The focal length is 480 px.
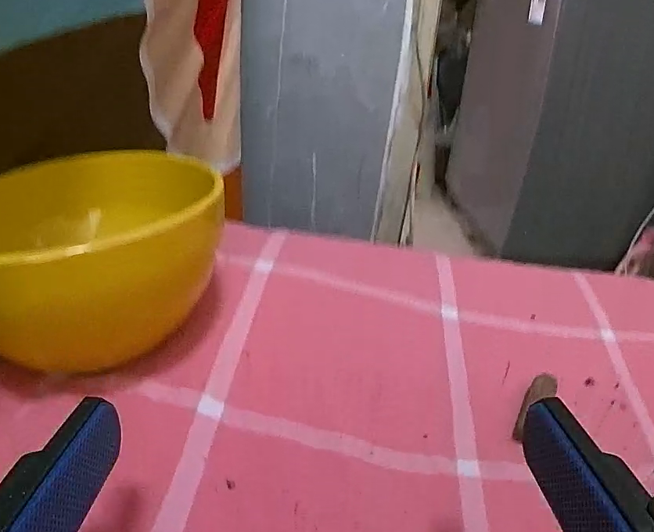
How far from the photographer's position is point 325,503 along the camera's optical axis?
15.2 cm

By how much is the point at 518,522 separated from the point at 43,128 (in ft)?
0.96

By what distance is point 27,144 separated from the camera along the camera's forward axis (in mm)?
213

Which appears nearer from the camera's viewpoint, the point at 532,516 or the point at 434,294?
the point at 532,516

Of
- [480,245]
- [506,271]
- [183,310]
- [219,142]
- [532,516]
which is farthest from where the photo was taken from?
[480,245]

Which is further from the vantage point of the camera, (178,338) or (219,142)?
(219,142)

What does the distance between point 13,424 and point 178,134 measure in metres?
0.30

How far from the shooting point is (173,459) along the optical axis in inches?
6.01

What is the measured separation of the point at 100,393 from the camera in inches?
6.62

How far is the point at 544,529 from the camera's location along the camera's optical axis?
148 mm

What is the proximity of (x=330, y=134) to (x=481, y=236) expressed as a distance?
0.77 metres

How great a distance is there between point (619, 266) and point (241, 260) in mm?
1186

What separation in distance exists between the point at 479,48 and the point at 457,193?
454 mm

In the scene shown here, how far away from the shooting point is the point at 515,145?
3.546 ft

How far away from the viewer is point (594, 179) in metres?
1.05

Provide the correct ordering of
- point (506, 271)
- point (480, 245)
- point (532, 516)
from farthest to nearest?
point (480, 245) > point (506, 271) > point (532, 516)

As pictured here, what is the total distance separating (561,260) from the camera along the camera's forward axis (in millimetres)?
1181

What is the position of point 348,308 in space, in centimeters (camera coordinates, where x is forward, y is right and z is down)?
(24.6, 1.1, 2.2)

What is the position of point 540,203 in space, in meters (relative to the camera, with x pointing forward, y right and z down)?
(1.083, 0.522, -0.151)

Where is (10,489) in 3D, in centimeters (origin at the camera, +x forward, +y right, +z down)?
(6.7, -5.8, 4.1)

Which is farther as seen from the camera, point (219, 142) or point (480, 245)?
point (480, 245)

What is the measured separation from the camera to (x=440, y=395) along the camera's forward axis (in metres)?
0.21

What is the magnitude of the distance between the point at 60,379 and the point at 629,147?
4.081 feet
